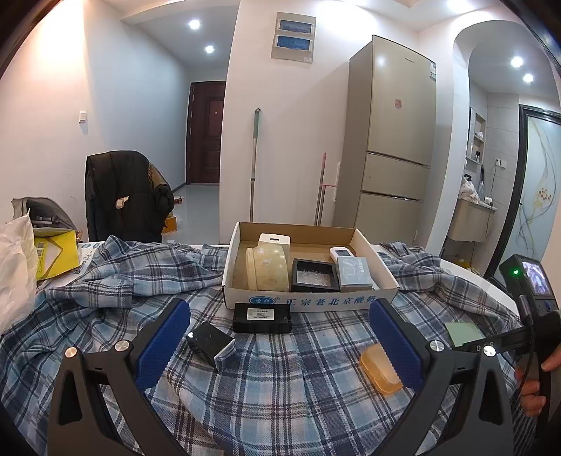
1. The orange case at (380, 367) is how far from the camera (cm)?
That's 17.1 cm.
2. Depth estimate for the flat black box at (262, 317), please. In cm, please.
Maybe 23.2 cm.
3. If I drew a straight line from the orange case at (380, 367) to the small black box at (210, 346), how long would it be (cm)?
Approximately 16.8 cm.
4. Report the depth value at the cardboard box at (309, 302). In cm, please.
It's 25.6 cm away.
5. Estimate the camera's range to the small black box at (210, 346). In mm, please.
Depth: 174 mm.
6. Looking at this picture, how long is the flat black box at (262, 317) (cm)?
I'd put the flat black box at (262, 317) at 6.5 cm.
